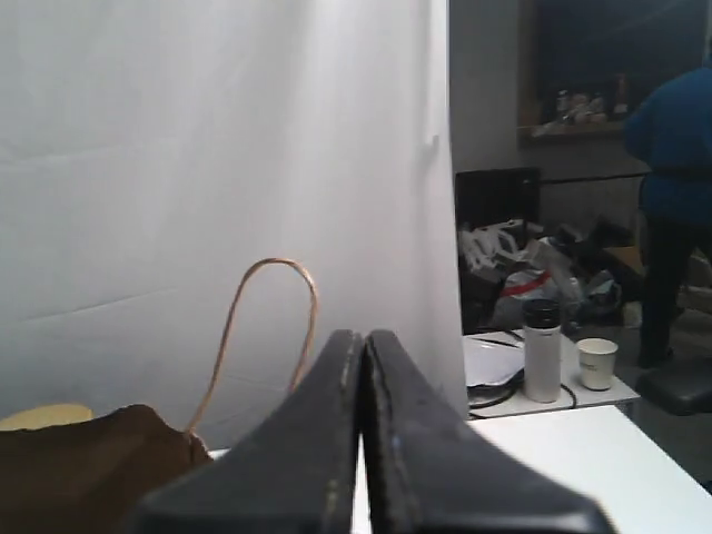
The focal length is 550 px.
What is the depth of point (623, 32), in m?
2.948
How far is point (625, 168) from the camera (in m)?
3.213
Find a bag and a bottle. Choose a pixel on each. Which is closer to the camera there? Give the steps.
Bag: pixel (72, 478), depth ≈ 31.0 cm
Bottle: pixel (542, 314), depth ≈ 101.0 cm
Compare the depths: 31.0 < 101.0
Closer: bag
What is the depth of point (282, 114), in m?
0.852
